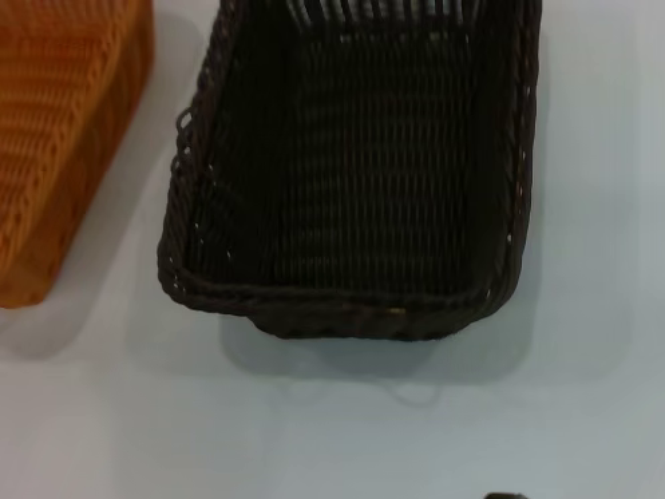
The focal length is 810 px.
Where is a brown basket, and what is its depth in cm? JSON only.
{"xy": [349, 190], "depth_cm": 55.6}
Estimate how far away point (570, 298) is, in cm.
50.7
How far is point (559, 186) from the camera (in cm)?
54.1
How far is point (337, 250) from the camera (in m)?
0.537
